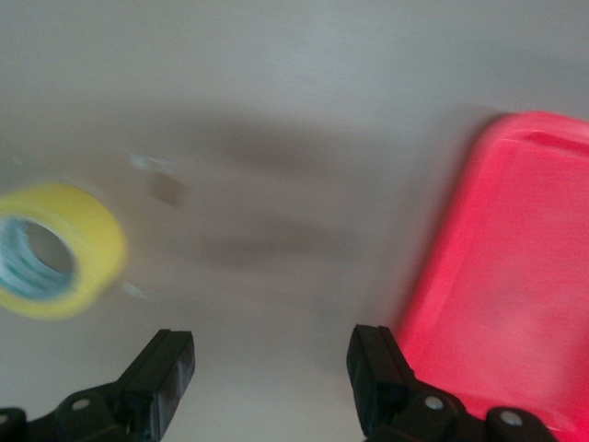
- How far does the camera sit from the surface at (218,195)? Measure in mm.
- 315 mm
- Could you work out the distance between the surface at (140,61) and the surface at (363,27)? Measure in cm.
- 17.5 cm
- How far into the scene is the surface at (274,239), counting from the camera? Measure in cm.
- 32.8 cm
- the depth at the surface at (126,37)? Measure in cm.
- 27.3 cm
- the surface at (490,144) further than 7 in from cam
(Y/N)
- Y
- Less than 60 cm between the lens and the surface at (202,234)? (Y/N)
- Y
